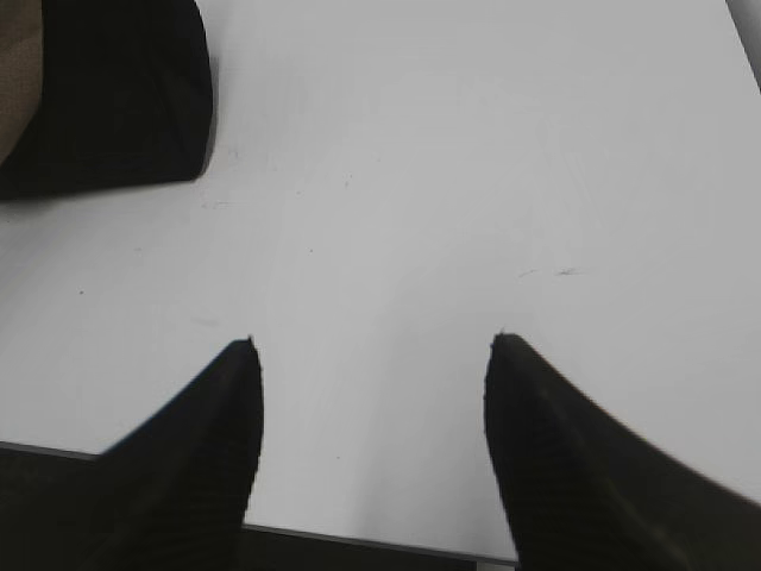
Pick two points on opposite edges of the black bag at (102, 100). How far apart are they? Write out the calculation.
Actual size: about 11.9 cm
Endpoints: (41, 100), (213, 100)
Size in the image = 213 - 41 = 172 px
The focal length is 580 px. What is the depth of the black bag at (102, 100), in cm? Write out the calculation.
Depth = focal length * actual size / size in the image = 580 * 11.9 / 172 = 40.1 cm
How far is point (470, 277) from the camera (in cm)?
38.3
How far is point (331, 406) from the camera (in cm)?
33.3
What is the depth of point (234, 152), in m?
0.450
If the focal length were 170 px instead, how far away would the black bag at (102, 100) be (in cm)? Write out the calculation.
Depth = focal length * actual size / size in the image = 170 * 11.9 / 172 = 11.8 cm
